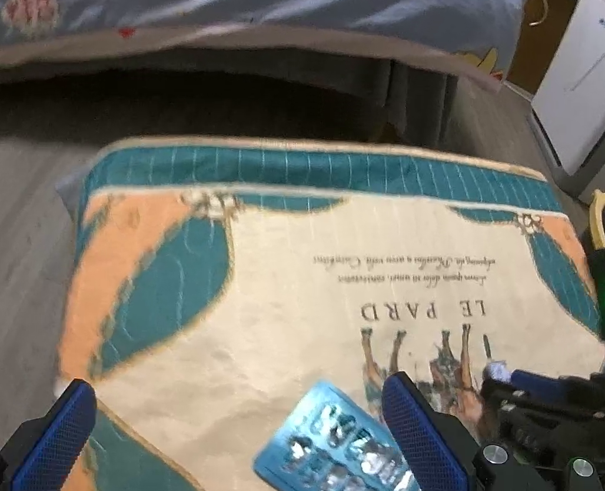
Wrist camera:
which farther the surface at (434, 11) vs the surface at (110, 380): the surface at (434, 11)
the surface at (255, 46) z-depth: 46.8 centimetres
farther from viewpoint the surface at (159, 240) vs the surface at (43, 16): the surface at (43, 16)
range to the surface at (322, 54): 49.7 centimetres
